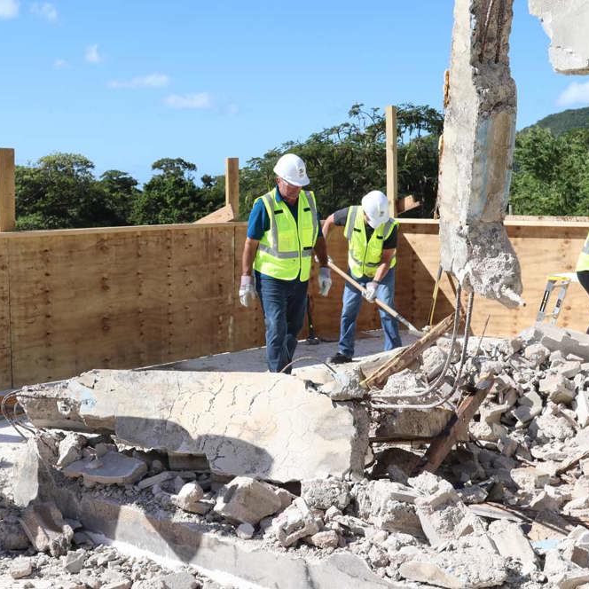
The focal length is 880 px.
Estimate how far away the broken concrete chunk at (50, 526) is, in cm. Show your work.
Edge pixels: (28, 505), (65, 554)
Real size ≈ 31.1 cm
Apparent size = √((65 - 28)² + (554 - 505)²) = 61 px
Distance = focal length · real size / apparent size = 880 · 31.1 / 61 = 448.7 cm
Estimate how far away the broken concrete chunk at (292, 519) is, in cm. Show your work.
Edge pixels: (276, 544), (315, 509)
Real size ≈ 22.9 cm
Apparent size = √((315 - 276)² + (544 - 509)²) = 52 px
Distance = focal length · real size / apparent size = 880 · 22.9 / 52 = 387.5 cm
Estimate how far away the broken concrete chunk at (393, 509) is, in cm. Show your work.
Edge pixels: (354, 488), (423, 537)
Real size ≈ 38.0 cm
Apparent size = √((423 - 354)² + (537 - 488)²) = 85 px
Distance = focal length · real size / apparent size = 880 · 38.0 / 85 = 393.4 cm
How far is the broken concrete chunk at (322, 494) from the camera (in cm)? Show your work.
Edge pixels: (300, 495), (350, 492)
Real size ≈ 23.3 cm
Apparent size = √((350 - 300)² + (495 - 492)²) = 50 px
Distance = focal length · real size / apparent size = 880 · 23.3 / 50 = 410.1 cm
